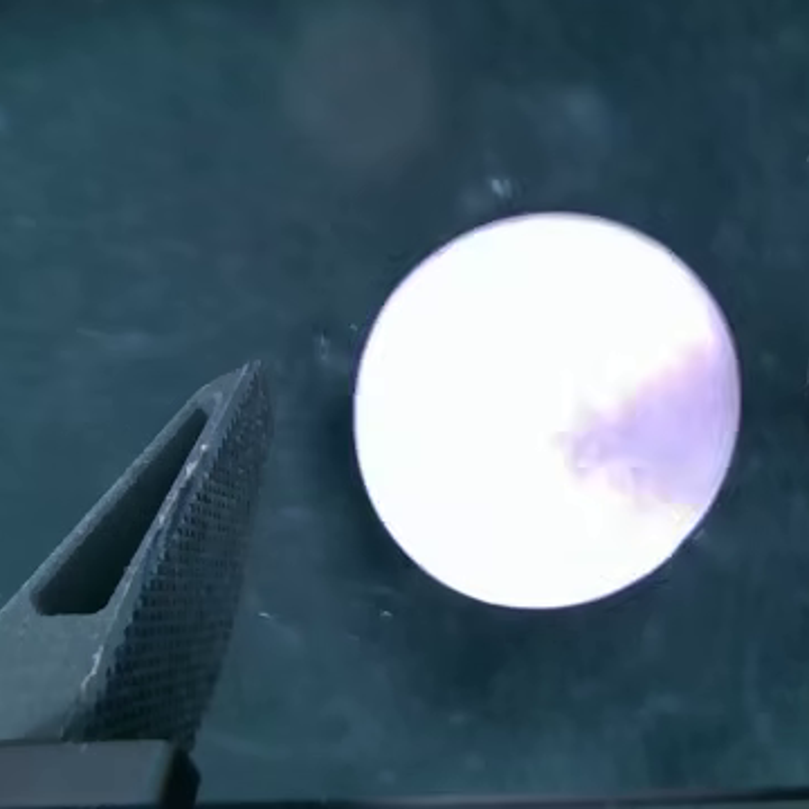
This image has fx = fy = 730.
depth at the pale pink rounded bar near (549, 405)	11.5 centimetres
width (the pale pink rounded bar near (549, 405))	6.2 centimetres
